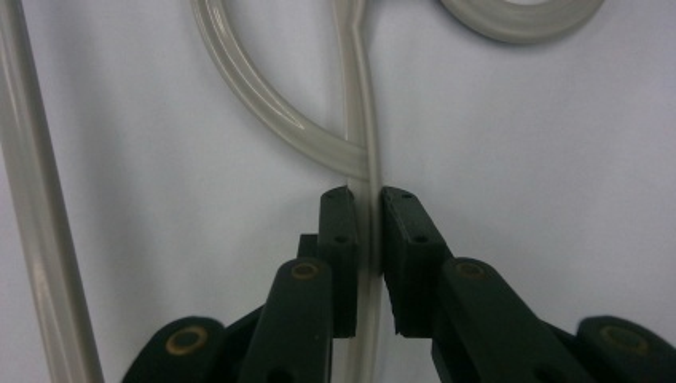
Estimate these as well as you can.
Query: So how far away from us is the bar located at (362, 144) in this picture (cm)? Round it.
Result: It's 9 cm away.
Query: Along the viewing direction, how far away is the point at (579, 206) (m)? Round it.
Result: Estimated at 0.12 m.
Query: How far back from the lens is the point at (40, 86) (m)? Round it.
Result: I'd say 0.12 m.
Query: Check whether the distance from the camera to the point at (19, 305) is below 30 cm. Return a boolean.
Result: true
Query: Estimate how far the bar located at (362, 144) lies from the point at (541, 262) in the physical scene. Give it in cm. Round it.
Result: Approximately 8 cm.
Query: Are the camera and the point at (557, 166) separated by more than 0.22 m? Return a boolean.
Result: false
